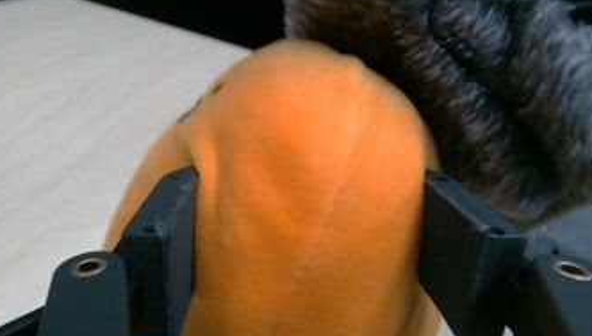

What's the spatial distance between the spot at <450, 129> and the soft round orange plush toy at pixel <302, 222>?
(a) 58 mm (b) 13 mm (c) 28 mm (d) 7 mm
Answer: a
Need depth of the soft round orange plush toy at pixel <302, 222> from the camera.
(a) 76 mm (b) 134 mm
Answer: a
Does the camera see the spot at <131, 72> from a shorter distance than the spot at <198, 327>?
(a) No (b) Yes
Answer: a
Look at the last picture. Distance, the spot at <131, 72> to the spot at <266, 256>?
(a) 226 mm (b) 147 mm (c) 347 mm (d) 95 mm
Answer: c
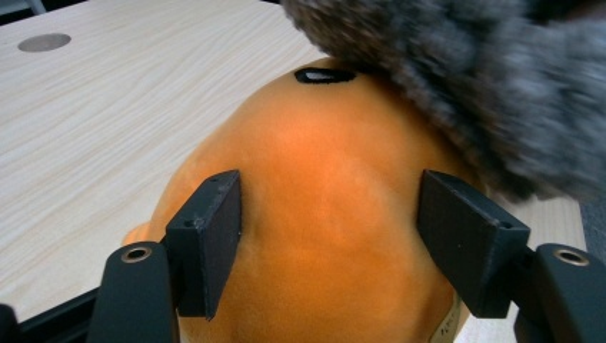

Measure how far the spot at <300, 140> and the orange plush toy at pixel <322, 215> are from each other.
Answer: 21 mm.
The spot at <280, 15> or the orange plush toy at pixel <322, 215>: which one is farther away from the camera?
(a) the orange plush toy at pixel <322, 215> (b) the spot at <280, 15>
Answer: b
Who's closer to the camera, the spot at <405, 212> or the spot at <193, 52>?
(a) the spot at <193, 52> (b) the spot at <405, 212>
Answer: b
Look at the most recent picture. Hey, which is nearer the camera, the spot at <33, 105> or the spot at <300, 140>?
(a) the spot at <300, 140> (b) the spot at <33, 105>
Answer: a
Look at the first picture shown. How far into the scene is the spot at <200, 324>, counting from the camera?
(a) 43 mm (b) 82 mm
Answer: b
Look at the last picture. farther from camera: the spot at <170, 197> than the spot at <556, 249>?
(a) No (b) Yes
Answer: b
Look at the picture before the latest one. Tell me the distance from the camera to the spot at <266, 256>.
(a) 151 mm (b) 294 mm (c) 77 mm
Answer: c
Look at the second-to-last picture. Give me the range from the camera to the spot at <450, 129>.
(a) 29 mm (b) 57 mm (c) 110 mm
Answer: c
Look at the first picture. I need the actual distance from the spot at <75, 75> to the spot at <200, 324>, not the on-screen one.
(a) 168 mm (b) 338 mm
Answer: b
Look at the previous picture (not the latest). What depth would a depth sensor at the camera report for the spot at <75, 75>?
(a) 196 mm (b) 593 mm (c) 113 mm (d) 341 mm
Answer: d
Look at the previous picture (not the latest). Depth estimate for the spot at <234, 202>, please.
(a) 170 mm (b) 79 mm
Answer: b
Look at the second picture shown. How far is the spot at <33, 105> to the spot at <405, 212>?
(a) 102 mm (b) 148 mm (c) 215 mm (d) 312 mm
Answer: d
